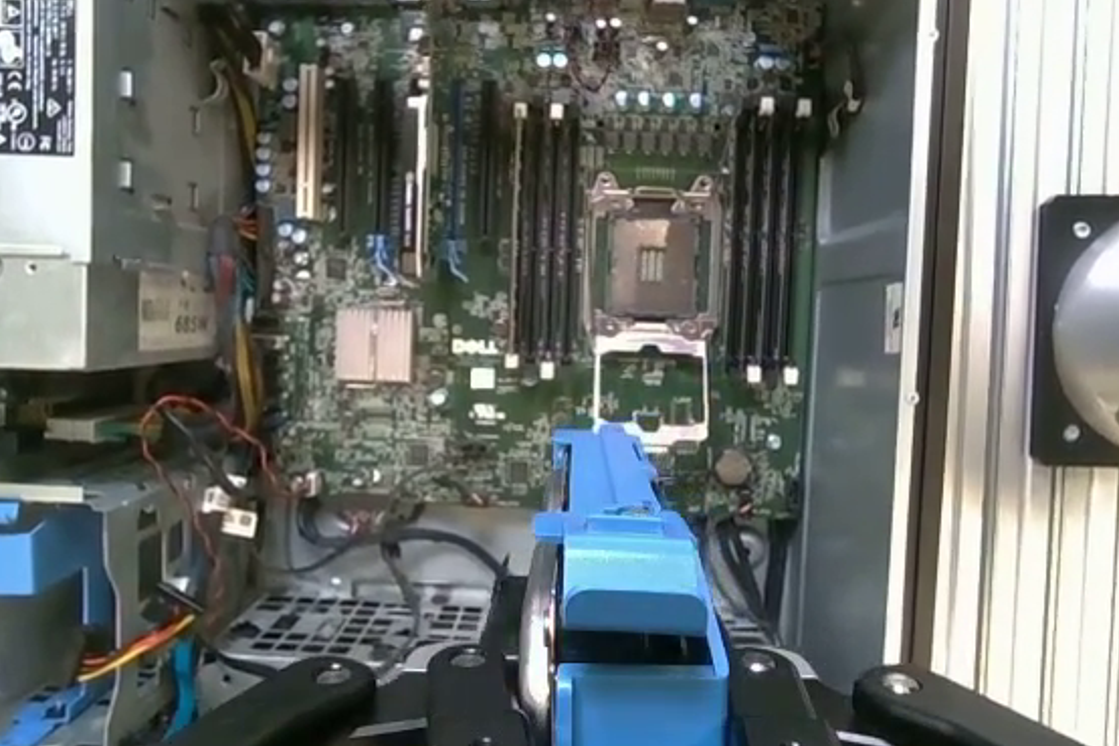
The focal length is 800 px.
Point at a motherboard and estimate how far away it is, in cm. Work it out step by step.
Location: (542, 209)
Opposite edges: (264, 235), (811, 253)
Span in the image = sqrt((811 - 264)^2 + (253 - 235)^2) = 547 px
Real span: about 31.7 cm
Depth = focal length * real span / span in the image = 800 * 31.7 / 547 = 46.4 cm
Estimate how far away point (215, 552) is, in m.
0.42
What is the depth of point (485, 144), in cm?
45.8
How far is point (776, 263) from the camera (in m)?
0.46
